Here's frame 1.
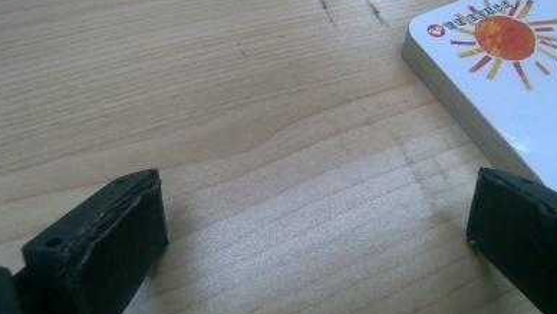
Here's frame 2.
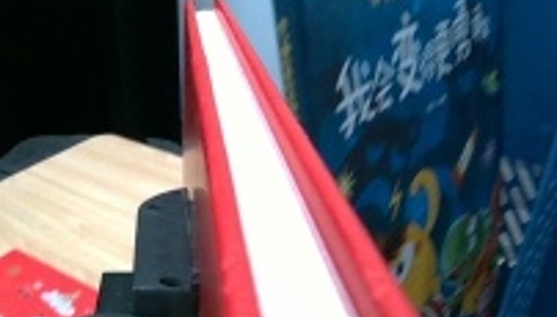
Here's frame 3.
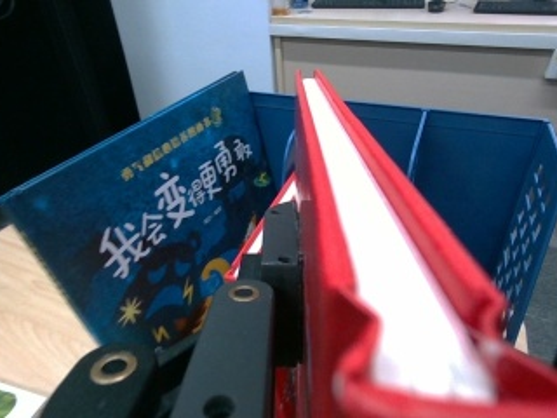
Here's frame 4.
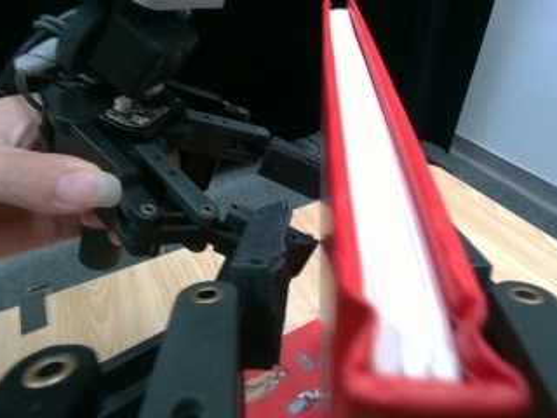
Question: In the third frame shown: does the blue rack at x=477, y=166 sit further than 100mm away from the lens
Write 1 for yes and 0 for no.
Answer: 1

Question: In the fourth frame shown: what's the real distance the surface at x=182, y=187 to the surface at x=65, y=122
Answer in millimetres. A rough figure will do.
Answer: approx. 50mm

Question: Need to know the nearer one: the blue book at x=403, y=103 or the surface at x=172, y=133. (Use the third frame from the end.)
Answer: the blue book at x=403, y=103

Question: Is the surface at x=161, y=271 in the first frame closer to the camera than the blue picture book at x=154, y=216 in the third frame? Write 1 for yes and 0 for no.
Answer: 1

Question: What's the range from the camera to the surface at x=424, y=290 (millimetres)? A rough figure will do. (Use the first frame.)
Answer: approx. 88mm

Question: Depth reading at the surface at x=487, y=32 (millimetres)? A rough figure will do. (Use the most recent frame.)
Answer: approx. 1424mm

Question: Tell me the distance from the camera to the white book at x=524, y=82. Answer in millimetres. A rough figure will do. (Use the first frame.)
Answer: approx. 106mm

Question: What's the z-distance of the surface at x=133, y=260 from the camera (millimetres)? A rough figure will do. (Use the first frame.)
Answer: approx. 72mm

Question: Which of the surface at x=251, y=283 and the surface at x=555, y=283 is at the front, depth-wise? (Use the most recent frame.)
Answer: the surface at x=251, y=283

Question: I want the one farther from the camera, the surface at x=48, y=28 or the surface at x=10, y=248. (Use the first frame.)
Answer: the surface at x=48, y=28

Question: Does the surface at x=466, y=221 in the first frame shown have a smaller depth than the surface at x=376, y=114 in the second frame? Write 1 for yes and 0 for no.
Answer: 1

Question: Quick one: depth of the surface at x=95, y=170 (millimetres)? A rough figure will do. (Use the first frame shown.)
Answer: approx. 109mm

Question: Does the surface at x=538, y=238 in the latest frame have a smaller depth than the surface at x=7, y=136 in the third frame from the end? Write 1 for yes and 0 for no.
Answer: 1

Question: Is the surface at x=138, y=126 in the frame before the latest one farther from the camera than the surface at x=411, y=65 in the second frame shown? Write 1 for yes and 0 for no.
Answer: 0

